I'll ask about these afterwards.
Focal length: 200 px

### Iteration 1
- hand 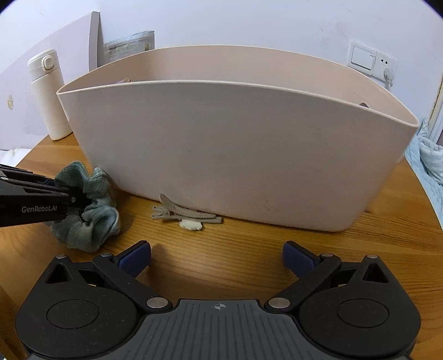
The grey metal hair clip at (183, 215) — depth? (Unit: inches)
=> approximately 6.8 inches
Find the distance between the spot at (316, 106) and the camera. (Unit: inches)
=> approximately 3.2 inches
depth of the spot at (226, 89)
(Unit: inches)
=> approximately 3.4 inches
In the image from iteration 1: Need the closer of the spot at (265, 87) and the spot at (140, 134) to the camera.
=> the spot at (265, 87)

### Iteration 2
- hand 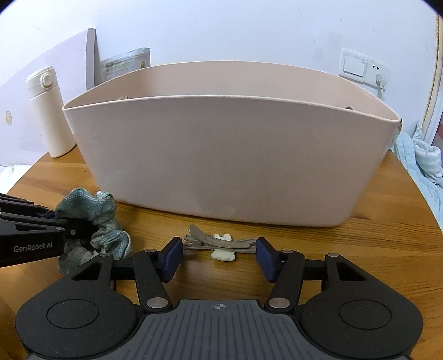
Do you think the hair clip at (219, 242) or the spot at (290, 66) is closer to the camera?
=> the hair clip at (219, 242)
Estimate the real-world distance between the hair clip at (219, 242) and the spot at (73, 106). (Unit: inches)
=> approximately 7.6 inches
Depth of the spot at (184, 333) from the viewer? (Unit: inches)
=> approximately 1.8 inches
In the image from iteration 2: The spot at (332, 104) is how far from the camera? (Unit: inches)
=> approximately 9.1 inches

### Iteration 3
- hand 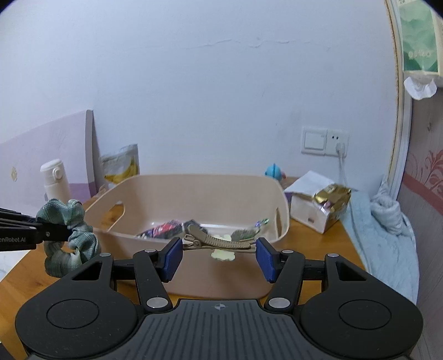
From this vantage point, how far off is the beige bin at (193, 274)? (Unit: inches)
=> approximately 8.6 inches
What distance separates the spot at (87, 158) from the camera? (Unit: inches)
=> approximately 27.3 inches

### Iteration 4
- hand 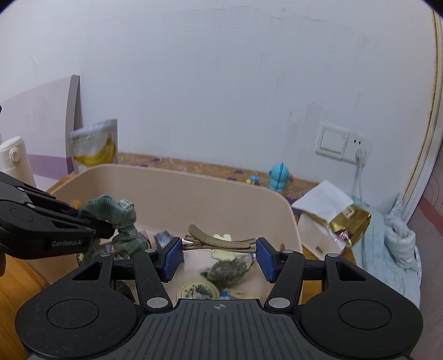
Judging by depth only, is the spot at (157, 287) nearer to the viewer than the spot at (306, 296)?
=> yep
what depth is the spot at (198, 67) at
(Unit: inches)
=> approximately 18.5 inches
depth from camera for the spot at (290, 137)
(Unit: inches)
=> approximately 20.5 inches
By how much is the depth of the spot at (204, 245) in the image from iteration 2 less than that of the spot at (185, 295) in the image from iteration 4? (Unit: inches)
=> 2.5 inches
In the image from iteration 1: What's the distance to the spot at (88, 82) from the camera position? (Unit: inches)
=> approximately 6.4 inches
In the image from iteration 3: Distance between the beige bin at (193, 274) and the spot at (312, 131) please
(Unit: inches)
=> approximately 23.4 inches
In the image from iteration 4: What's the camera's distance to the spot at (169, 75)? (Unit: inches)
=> approximately 19.4 inches
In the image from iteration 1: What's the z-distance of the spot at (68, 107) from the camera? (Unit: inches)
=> approximately 4.7 inches
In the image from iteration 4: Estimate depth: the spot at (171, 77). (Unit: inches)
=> approximately 19.4 inches
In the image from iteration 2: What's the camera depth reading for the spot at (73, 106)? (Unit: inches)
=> approximately 6.1 inches
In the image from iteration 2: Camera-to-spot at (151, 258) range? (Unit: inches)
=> approximately 3.8 inches
